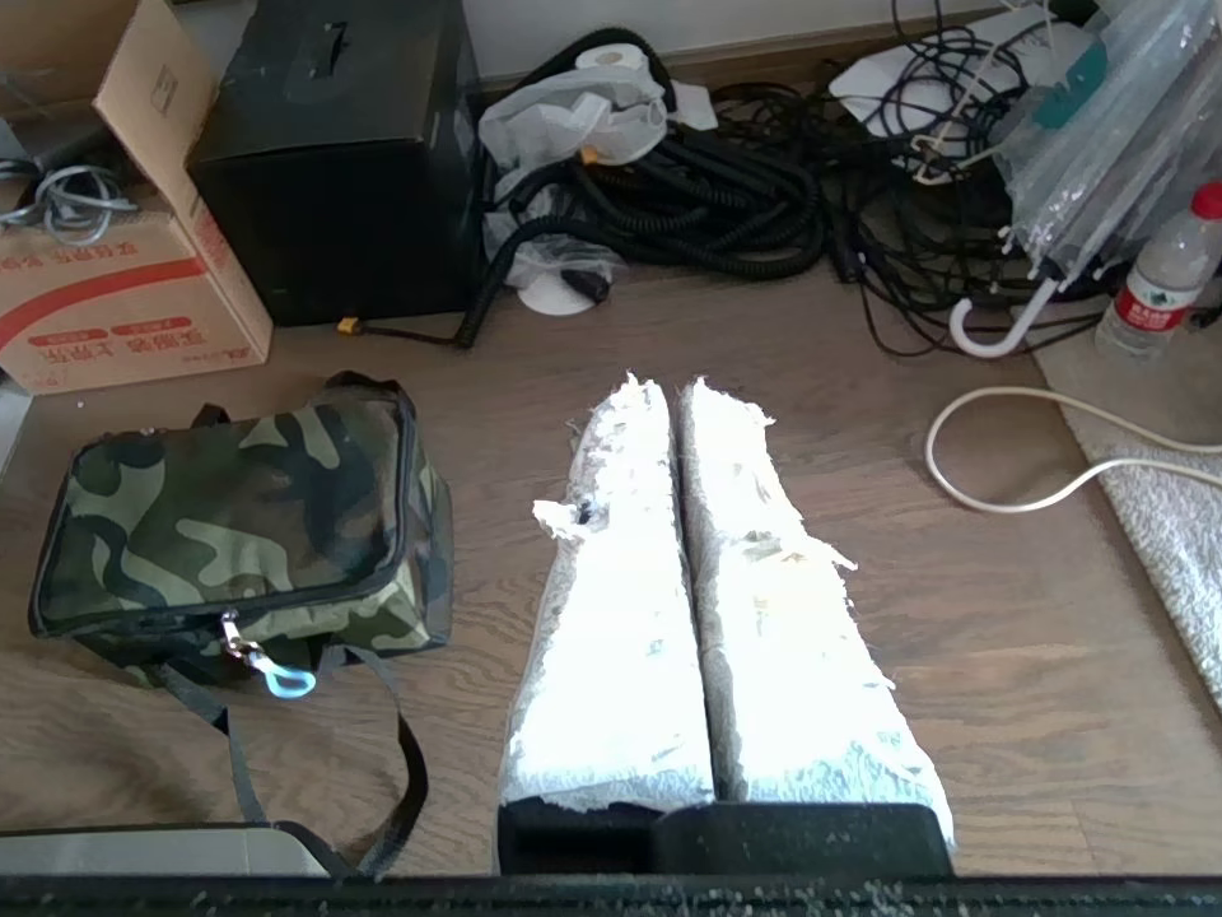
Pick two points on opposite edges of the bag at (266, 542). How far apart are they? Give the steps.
Actual size ≈ 33.9 cm
Edge pixels: (135, 673), (409, 401)
Size in the image = √((409 − 135)² + (673 − 401)²) = 386 px
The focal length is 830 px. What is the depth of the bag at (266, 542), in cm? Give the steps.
Distance = focal length × actual size ÷ size in the image = 830 × 33.9 ÷ 386 = 72.9 cm
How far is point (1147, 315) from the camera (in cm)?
84.2
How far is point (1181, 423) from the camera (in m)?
0.86
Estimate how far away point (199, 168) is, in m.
0.87
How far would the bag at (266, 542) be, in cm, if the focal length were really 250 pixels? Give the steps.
Distance = focal length × actual size ÷ size in the image = 250 × 33.9 ÷ 386 = 22.0 cm
